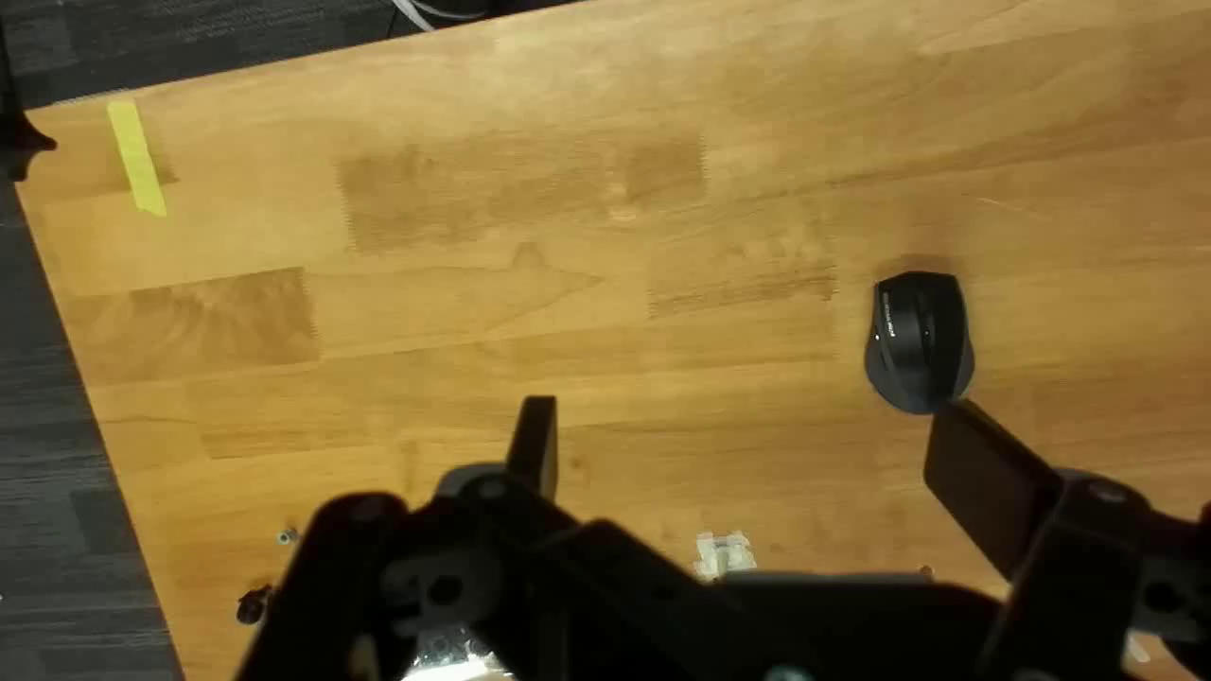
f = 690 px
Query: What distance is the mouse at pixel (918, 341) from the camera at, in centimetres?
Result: It's about 46.4 centimetres away.
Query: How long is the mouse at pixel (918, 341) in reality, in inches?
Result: 3.9 inches, roughly.
